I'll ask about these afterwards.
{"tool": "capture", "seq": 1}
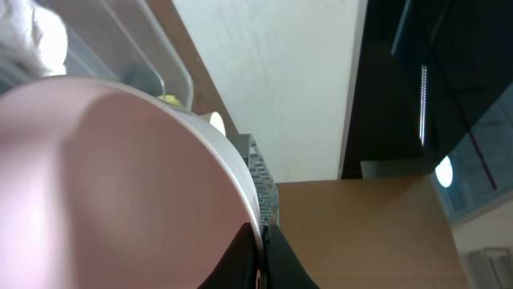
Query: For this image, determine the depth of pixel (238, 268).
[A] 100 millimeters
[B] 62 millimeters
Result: B
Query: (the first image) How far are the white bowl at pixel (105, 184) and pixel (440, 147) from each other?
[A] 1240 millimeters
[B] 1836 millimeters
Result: A
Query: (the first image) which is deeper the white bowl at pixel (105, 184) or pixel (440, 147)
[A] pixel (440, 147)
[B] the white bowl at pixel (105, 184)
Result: A
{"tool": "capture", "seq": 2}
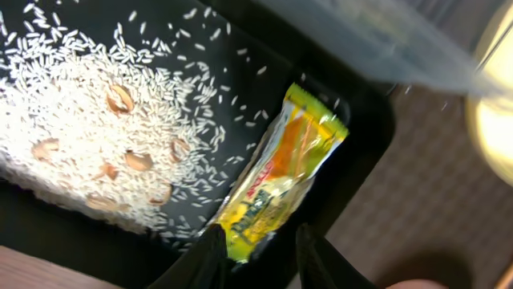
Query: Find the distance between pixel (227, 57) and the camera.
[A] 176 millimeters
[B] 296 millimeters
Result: A
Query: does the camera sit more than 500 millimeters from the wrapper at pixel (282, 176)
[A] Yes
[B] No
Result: B
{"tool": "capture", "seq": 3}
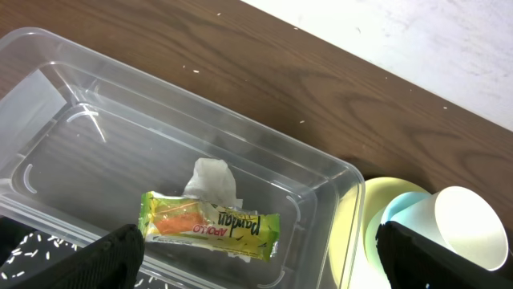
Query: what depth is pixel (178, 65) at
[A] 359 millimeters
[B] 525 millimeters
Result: A
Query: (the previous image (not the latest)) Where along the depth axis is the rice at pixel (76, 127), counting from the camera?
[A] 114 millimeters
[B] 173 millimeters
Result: B
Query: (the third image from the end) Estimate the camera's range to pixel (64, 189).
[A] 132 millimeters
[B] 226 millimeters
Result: A
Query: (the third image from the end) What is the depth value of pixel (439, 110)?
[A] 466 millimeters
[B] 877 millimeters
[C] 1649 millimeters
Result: B
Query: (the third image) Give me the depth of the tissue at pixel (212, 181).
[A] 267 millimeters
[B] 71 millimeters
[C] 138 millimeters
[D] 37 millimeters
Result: A
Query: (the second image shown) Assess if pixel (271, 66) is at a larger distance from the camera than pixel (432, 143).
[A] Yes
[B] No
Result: B
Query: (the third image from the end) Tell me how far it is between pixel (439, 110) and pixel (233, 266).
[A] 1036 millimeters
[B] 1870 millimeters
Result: A
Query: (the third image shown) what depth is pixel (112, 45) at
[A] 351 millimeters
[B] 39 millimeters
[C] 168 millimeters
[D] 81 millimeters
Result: A
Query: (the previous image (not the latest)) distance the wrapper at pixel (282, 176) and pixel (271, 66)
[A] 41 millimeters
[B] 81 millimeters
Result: B
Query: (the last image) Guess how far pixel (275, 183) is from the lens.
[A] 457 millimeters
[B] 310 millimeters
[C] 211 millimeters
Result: B
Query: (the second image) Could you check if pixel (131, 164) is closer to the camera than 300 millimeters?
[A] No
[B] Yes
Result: B
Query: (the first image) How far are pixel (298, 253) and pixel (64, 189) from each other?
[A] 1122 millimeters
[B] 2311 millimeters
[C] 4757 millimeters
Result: A
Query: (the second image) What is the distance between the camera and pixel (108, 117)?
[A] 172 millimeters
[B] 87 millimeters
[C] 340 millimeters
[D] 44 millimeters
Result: A
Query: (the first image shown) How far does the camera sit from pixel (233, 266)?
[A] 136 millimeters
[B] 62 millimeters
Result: B
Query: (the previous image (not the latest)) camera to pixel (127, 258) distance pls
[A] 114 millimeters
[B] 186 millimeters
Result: B
